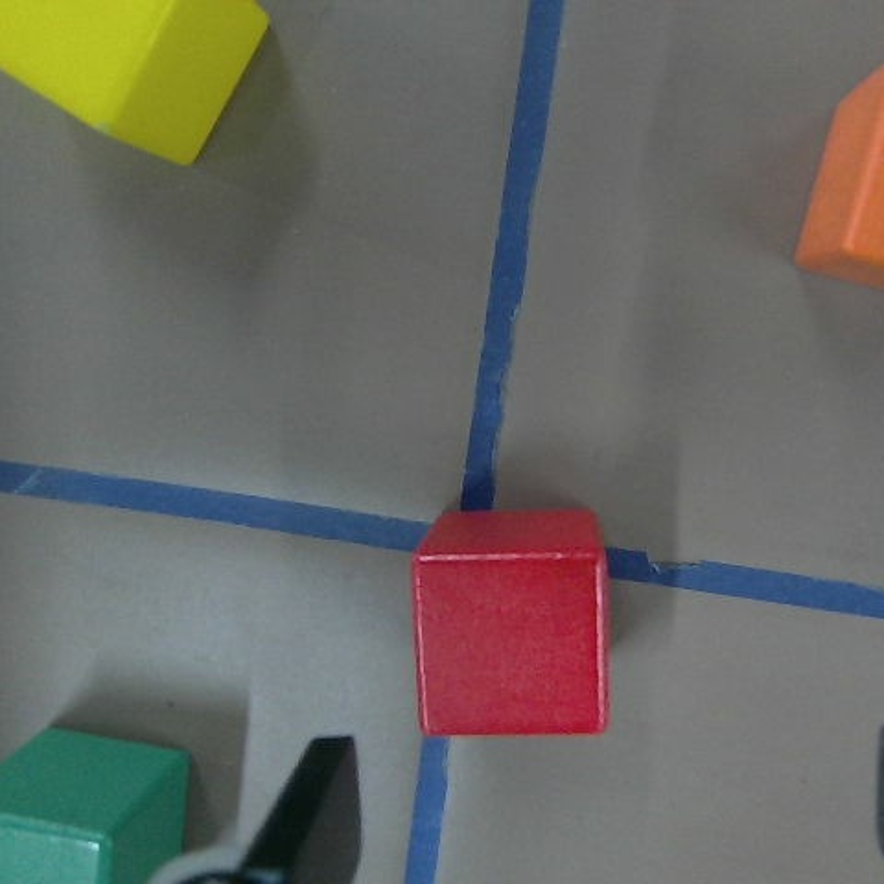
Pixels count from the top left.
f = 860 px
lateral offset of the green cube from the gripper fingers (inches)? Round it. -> Left 6 inches.
